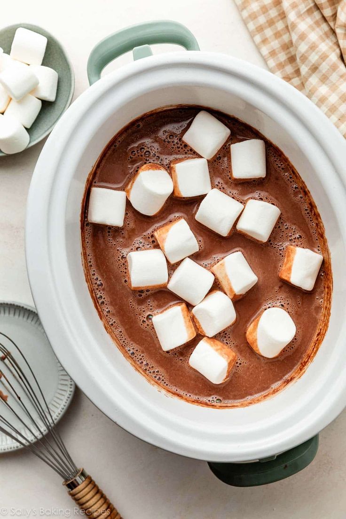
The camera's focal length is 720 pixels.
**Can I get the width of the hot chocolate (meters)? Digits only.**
0.21

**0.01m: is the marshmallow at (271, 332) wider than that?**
yes

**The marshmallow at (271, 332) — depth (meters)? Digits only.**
0.60

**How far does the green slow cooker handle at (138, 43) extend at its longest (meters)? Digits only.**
0.08

